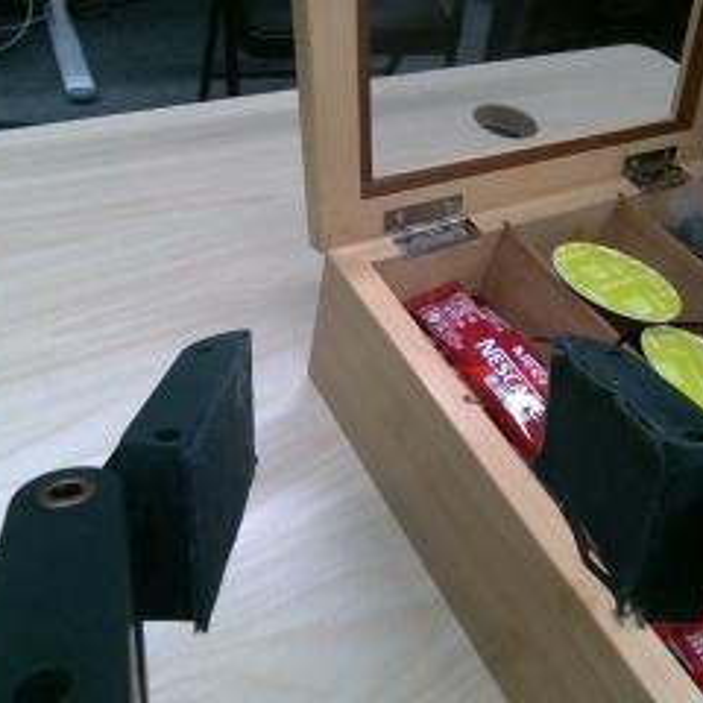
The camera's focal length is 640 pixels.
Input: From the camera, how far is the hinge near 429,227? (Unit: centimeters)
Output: Close to 26 cm.
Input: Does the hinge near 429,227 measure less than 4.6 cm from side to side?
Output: yep
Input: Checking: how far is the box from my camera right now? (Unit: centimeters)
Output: Maybe 29 cm.
